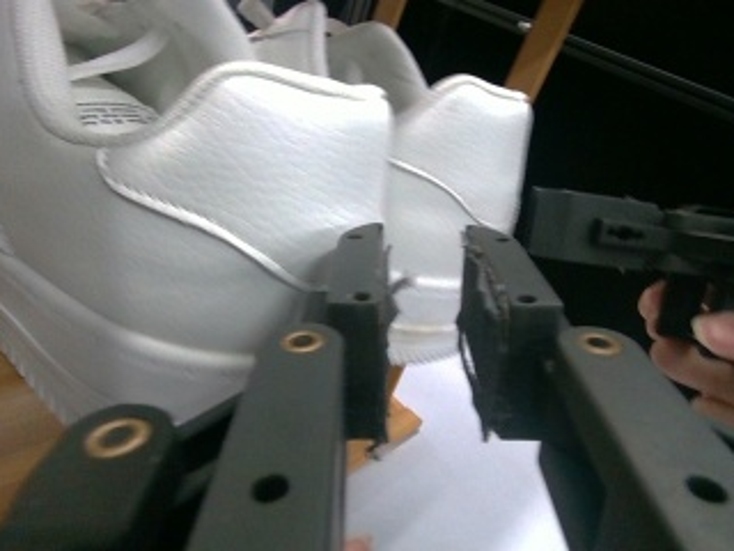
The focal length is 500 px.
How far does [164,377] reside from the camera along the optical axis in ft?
0.419

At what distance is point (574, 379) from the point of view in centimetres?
6.7

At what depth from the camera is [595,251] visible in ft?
0.548

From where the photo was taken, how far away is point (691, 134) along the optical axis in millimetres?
949

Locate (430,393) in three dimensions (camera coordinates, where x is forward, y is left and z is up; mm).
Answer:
(494, -64, -118)

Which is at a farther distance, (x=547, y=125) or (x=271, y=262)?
(x=547, y=125)

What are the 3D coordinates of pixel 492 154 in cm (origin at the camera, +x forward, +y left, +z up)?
(16.7, -4.3, 4.1)

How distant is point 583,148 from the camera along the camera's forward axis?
108.2cm

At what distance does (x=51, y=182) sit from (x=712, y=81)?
1139 millimetres

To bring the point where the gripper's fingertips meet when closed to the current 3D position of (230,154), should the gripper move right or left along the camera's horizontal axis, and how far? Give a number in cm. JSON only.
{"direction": "left", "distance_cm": 4.6}

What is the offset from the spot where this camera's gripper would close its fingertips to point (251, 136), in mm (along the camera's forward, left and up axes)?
(1, 42, 39)

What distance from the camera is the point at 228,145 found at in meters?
0.113

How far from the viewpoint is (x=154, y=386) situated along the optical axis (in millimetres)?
129

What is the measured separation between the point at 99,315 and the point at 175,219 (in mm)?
32

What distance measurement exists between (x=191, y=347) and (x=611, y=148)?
1.123m

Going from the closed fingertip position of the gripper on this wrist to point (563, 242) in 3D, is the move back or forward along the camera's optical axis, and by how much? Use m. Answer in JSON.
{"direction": "forward", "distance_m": 0.054}

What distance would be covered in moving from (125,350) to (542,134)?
1163 millimetres

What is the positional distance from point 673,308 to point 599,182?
0.973m

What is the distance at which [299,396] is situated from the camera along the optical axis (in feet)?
0.202

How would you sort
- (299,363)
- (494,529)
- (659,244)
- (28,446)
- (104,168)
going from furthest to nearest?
(494,529) → (28,446) → (659,244) → (104,168) → (299,363)

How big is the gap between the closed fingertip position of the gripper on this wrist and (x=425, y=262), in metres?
0.055

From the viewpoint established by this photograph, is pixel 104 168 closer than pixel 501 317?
No

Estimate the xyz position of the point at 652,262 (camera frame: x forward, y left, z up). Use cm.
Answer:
(16.6, -9.9, 0.4)

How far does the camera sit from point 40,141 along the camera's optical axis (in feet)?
0.391

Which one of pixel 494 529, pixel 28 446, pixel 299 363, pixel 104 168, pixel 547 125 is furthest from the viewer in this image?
pixel 547 125

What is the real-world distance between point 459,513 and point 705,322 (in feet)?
0.896

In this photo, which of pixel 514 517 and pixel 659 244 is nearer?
pixel 659 244
